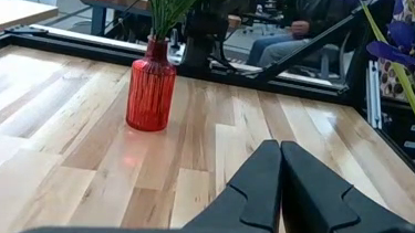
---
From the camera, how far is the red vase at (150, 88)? 48.1 centimeters.
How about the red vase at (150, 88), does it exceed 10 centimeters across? No.
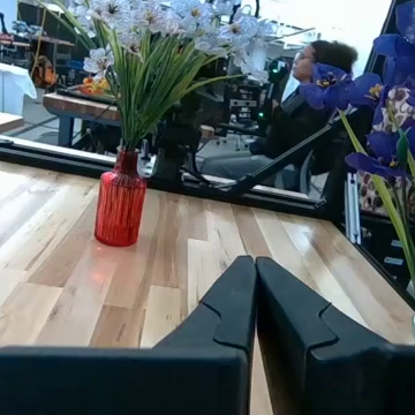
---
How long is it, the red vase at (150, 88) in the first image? 12.7 centimeters.
